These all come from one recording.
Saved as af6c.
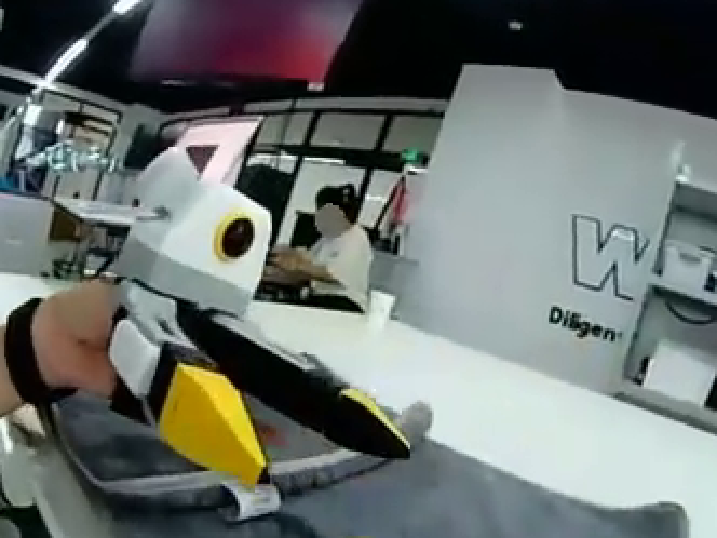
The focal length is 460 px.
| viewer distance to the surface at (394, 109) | 4338 millimetres |
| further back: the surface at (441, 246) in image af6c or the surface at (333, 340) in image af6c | the surface at (441, 246) in image af6c |
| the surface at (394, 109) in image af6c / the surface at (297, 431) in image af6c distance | 4346 millimetres |
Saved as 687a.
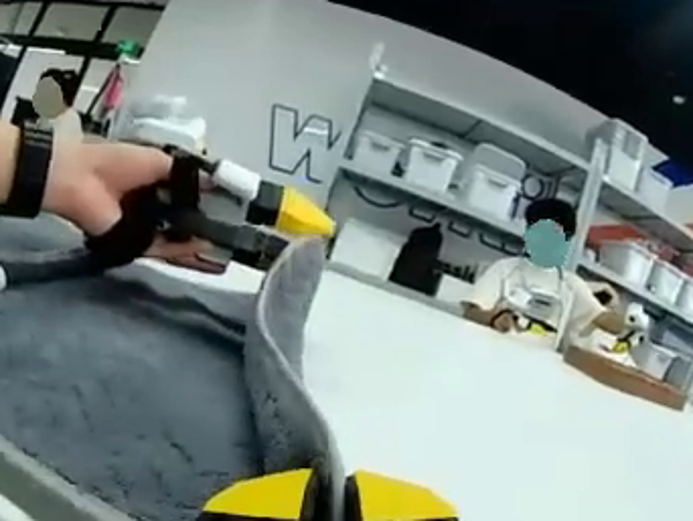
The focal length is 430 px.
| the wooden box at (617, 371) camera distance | 850 millimetres |
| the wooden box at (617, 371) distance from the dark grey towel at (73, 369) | 1058 millimetres |
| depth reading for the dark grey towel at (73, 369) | 161 millimetres |
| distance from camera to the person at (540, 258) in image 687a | 1615 millimetres |
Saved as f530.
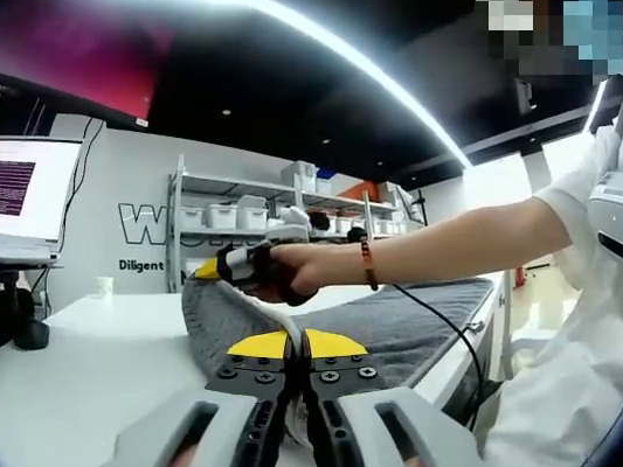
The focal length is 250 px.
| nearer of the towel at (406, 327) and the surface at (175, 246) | the towel at (406, 327) |
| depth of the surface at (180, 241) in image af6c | 217 millimetres |
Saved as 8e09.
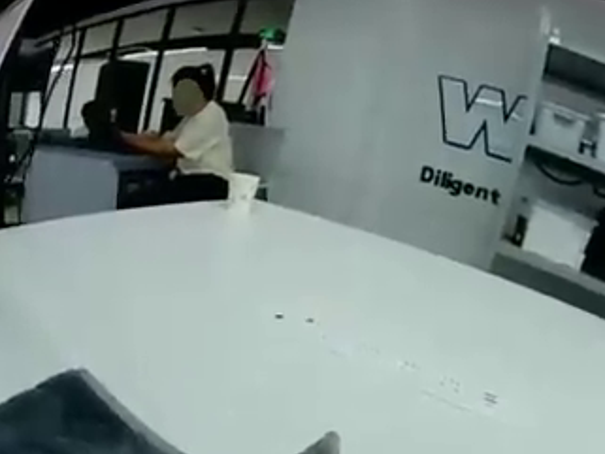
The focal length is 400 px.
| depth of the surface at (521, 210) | 2052 millimetres |
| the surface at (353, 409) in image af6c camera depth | 224 millimetres |
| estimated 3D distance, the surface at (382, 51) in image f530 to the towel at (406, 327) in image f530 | 2697 millimetres |
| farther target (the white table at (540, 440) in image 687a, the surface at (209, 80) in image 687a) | the surface at (209, 80) in image 687a |
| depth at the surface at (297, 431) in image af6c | 362 millimetres |
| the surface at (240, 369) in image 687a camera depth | 245 millimetres |
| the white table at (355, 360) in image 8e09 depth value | 341 millimetres |
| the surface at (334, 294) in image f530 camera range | 778 millimetres |
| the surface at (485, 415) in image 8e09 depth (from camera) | 281 millimetres |
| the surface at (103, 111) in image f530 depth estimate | 314 millimetres |
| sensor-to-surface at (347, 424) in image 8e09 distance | 248 millimetres |
